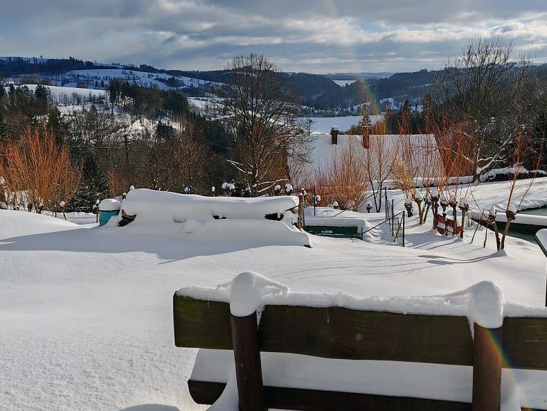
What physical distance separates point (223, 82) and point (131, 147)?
1967 centimetres

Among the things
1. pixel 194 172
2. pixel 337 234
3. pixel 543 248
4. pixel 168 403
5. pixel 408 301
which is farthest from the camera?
pixel 194 172

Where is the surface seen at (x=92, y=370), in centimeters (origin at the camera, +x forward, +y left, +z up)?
(317, 110, -100)

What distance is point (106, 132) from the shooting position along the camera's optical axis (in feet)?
147

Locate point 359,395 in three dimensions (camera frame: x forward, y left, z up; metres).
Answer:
(2.19, -0.38, -0.82)

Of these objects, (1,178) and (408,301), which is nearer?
(408,301)

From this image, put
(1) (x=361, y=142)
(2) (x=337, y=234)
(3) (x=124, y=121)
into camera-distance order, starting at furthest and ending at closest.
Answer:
(3) (x=124, y=121) > (1) (x=361, y=142) > (2) (x=337, y=234)

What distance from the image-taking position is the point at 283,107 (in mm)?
24331

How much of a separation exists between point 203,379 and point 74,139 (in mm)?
45205

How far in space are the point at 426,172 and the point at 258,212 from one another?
38.4 feet

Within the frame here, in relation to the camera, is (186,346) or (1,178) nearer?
(186,346)

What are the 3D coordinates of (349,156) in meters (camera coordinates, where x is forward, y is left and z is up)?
(22.95, -3.58, 2.29)

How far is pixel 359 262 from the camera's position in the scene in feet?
26.5

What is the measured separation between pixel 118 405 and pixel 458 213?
17.8 metres

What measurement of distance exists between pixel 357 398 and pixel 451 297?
60 cm

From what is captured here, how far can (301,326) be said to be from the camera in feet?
7.02

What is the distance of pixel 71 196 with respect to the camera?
25328 mm

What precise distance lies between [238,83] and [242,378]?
75.5 feet

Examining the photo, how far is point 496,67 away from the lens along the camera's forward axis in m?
29.2

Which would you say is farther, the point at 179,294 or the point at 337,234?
the point at 337,234

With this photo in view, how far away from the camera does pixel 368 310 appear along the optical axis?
6.79 ft

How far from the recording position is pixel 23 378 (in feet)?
10.1

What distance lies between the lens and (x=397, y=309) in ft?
6.71
